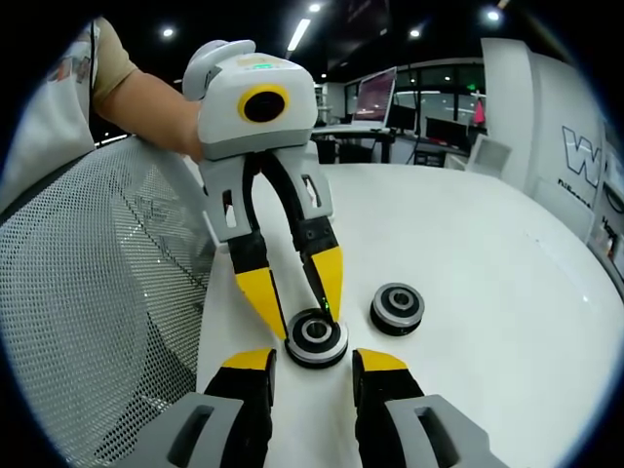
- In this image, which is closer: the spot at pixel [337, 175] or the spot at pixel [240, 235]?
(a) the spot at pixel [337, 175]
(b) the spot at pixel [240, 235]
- b
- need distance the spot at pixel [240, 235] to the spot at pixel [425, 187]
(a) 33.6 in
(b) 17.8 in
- b
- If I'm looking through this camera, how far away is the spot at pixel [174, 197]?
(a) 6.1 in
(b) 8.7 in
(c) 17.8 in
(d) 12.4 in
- b
